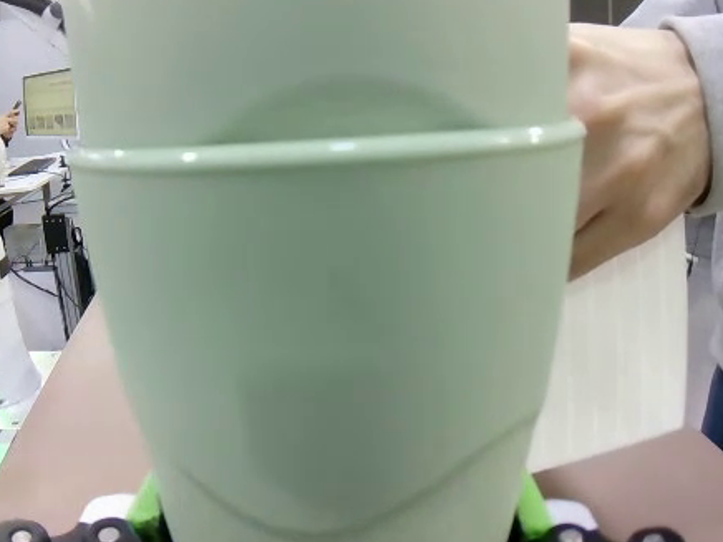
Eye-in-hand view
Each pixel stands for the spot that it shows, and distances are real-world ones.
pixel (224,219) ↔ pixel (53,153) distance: 351 centimeters
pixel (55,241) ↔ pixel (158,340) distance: 254 centimeters
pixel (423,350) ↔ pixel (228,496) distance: 4 centimeters
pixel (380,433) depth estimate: 7 centimeters
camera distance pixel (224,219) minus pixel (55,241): -221 centimeters
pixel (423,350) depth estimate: 7 centimeters
